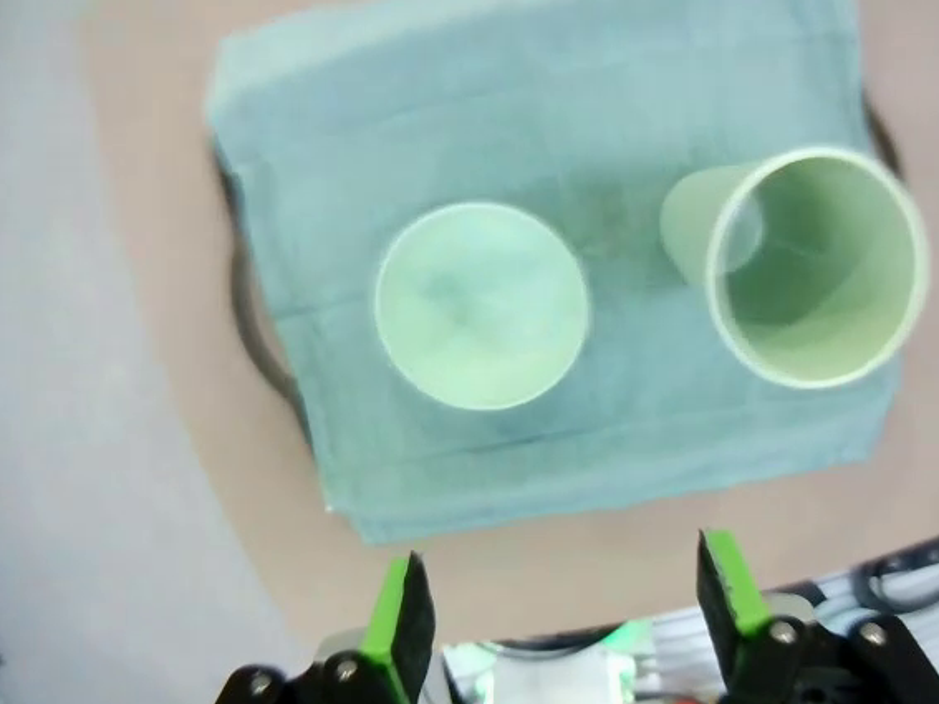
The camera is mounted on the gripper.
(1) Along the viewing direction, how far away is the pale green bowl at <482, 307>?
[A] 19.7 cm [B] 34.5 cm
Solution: B
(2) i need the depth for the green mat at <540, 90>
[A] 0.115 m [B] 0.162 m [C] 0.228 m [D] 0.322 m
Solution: D
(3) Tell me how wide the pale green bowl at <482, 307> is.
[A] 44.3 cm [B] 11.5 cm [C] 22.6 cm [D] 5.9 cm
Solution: B
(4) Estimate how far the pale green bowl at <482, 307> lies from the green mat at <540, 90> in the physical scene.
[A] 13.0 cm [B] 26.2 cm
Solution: A
